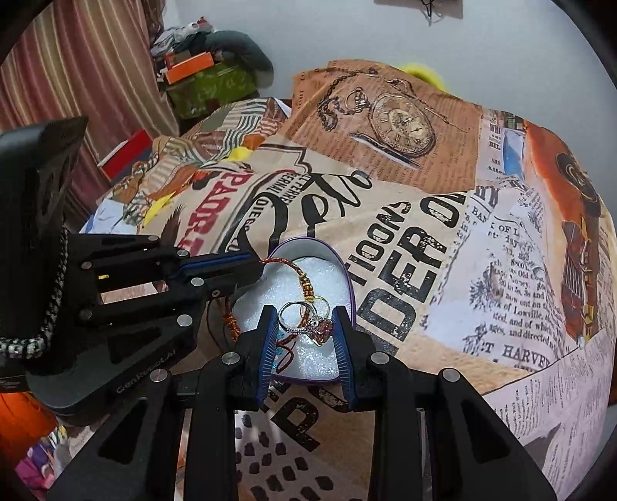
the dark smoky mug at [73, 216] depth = Dark smoky mug not visible.
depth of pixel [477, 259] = 16.5cm.
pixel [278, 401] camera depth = 14.2cm.
